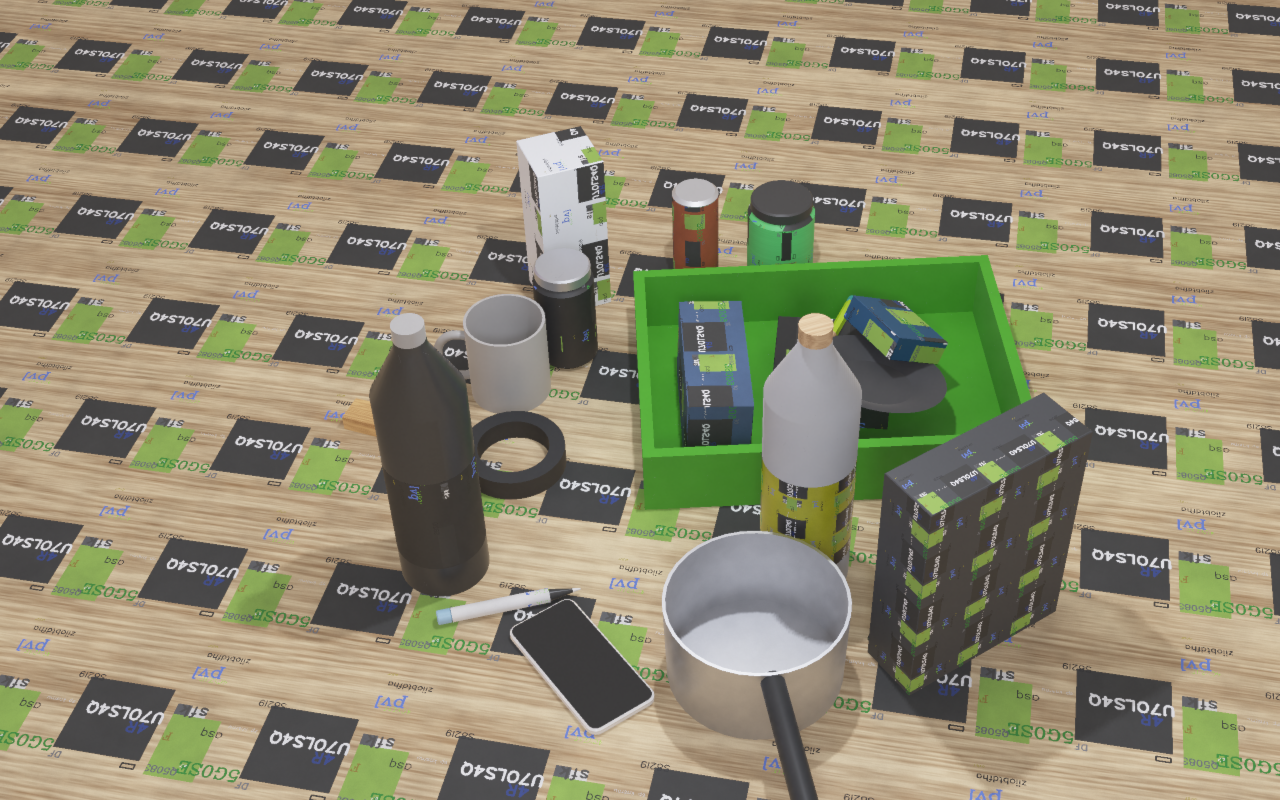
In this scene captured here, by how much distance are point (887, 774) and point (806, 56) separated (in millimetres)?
1199

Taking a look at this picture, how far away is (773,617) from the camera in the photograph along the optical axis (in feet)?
5.303

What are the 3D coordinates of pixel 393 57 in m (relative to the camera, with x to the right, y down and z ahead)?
(-0.350, -0.487, 2.401)

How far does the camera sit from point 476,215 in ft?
6.941

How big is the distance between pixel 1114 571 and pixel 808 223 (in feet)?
1.747

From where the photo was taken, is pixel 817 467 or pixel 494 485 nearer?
pixel 817 467

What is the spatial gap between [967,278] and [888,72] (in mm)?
526

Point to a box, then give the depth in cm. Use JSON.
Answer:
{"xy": [565, 201], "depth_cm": 186.3}

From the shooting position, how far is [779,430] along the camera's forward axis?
1501mm

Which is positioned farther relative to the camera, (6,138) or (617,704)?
(6,138)

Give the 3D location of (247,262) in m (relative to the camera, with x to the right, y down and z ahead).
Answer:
(-0.478, -0.168, 2.059)

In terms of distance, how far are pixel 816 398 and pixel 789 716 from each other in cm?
27.5

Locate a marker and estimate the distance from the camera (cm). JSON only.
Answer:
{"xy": [501, 604], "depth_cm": 162.7}

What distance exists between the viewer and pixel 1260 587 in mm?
1631

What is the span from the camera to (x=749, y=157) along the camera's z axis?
2.191 metres

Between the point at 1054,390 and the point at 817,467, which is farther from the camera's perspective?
the point at 1054,390

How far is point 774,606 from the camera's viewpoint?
1626 mm

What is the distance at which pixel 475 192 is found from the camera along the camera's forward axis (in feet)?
7.061

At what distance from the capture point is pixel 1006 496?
4.712 feet
